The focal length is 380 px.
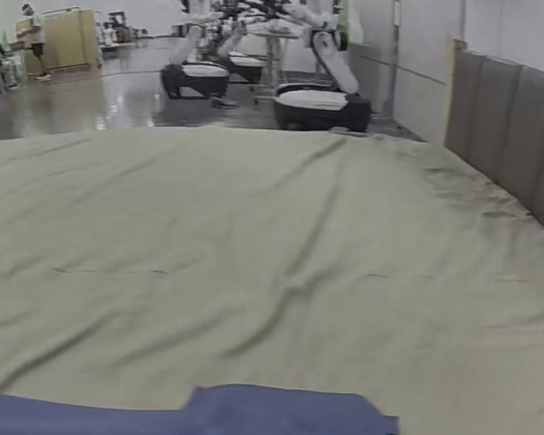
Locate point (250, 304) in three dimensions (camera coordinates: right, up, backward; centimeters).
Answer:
(-2.4, -10.6, -45.8)

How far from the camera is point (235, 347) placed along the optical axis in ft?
1.281

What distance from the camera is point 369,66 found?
3.878 m

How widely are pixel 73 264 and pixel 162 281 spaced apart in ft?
0.452

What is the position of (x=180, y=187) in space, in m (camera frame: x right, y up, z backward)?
(-0.182, 0.061, -0.750)

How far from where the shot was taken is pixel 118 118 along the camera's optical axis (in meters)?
3.301

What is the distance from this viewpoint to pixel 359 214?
2.404ft

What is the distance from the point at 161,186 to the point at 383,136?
86.8 centimetres

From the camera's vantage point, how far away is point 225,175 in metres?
0.829

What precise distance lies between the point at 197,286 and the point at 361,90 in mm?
4137

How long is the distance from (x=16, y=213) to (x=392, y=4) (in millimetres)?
3715

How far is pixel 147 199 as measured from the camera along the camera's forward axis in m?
0.689

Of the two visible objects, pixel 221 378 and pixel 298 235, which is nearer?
pixel 221 378

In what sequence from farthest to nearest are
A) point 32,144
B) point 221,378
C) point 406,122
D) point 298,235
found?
1. point 406,122
2. point 32,144
3. point 298,235
4. point 221,378

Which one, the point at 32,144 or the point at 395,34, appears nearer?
the point at 32,144

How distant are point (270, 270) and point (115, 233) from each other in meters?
0.255

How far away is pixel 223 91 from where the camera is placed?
402.1cm

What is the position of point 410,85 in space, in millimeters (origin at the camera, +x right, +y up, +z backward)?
(1300, 1177, -3244)

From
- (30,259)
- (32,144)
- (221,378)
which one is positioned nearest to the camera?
(221,378)

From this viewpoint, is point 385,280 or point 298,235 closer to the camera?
point 385,280

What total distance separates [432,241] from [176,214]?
46.9 cm

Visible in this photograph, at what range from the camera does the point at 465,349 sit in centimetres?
44.6

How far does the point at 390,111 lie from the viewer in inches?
144.71
